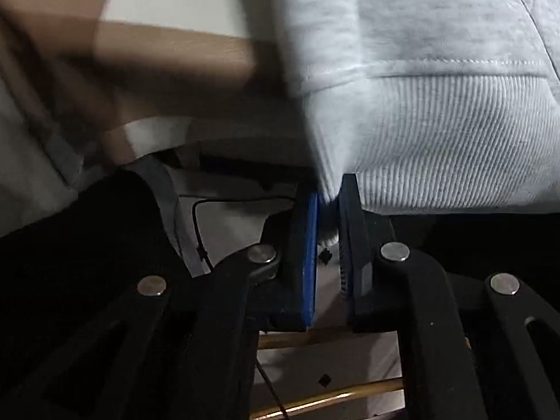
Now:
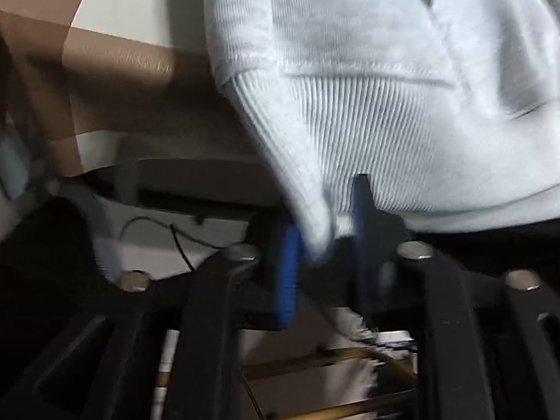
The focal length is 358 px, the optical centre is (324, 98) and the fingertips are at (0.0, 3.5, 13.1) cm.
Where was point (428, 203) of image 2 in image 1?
[520, 199]
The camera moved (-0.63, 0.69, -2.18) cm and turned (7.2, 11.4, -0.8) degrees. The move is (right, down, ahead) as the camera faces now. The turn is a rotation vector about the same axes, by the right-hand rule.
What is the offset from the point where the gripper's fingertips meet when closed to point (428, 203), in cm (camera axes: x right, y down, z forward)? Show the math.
In image 1: (520, 199)
Lens distortion: noticeable, but triangulation still works here
Corrected for the turn = (520, 199) rotated by (-7.2, -11.4, 0.8) degrees = (440, 241)
Disparity in y = 241 − 203 = 38 px
Pixels from centre = 241 − 98 = 143 px
Depth = (focal length × move down − pixels from centre × move ahead) ÷ disparity = (358 × 0.69 − 143 × (-2.18)) ÷ 38 = (247.02 − (-311.74)) ÷ 38 = 558.76 ÷ 38 = 14.7 cm
Right of the camera ≈ 4.5 cm
Down from the camera ≈ 4.6 cm
From the fingertips = (right, down, depth) − fingertips = (4.5, 4.6, 14.7) − (0.0, 3.5, 13.1) = (4.5, 1.1, 1.6) cm
If I closed now, would that point be between the fingertips? maybe
